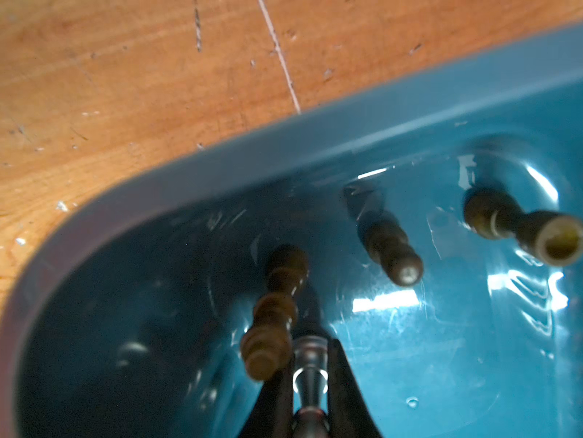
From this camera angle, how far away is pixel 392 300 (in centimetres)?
10.1

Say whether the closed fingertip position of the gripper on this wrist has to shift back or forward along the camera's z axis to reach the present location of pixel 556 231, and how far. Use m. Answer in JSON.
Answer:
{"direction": "back", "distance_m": 0.036}

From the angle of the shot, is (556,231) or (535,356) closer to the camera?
(556,231)

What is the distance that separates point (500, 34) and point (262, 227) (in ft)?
0.34

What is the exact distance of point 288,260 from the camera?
0.305ft

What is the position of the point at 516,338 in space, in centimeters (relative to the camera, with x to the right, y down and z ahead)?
(9.6, 4.8, 10.0)

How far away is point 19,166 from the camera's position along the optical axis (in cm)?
10.6

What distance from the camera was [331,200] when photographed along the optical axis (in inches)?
3.63

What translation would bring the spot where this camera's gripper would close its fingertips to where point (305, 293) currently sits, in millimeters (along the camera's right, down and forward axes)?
(0, -19, 7)

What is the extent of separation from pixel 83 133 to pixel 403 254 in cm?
12.5

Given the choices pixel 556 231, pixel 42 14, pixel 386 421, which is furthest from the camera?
pixel 386 421

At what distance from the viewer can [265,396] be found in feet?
0.23

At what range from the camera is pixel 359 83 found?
0.08 meters

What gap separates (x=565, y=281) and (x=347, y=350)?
0.297ft

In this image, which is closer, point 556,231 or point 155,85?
point 556,231

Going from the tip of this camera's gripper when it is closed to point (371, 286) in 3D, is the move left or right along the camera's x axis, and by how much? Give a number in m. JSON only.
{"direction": "right", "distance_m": 0.027}

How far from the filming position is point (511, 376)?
0.10 meters

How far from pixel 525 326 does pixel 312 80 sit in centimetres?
12.8

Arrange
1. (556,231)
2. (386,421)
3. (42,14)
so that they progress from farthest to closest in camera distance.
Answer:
(386,421) → (42,14) → (556,231)

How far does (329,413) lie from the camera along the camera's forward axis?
0.213ft

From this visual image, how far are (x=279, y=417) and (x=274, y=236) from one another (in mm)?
52

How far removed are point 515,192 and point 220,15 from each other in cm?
12.0

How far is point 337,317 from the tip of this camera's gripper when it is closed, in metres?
0.02

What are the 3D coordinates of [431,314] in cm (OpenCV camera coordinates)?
(5.9, 3.8, 10.1)

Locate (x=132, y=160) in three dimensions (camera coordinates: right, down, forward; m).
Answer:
(-0.063, -0.022, 0.100)

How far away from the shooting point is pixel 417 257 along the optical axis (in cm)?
7.2

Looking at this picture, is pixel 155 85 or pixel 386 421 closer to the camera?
pixel 155 85
